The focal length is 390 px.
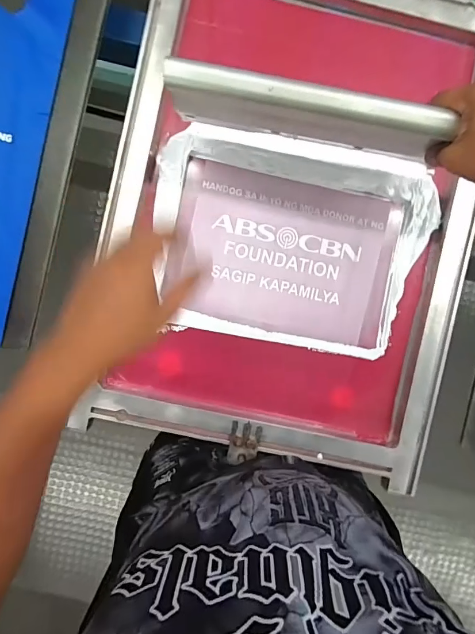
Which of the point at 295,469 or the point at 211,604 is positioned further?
the point at 295,469

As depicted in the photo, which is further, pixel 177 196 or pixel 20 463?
pixel 177 196

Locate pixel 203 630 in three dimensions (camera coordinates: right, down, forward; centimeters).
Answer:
(-1.8, 17.2, 22.6)

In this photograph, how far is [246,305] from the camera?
0.532 metres

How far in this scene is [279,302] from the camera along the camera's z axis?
532 mm

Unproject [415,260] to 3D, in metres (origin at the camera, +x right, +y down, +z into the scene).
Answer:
(0.246, -0.079, 0.522)

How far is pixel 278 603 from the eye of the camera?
9.36 inches

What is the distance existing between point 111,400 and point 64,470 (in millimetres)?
1044

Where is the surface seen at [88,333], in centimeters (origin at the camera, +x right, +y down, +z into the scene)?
(-10.8, 1.1, 28.8)

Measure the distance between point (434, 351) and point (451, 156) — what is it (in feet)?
0.898

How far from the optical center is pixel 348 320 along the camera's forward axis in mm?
534

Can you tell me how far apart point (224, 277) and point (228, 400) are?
0.181 metres

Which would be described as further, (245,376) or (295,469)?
(245,376)

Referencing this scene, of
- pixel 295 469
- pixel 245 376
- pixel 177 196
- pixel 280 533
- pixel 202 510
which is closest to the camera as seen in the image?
pixel 280 533

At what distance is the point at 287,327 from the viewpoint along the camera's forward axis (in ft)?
1.756

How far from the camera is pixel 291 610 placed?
0.234 m

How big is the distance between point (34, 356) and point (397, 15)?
1.901 feet

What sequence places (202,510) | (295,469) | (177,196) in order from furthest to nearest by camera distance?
(177,196), (295,469), (202,510)

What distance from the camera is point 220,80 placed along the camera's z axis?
1.064 ft

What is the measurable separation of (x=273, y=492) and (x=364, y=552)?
3.43 inches

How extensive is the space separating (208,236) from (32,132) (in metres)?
0.268

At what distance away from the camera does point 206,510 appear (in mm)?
350

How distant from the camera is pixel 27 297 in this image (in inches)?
20.99
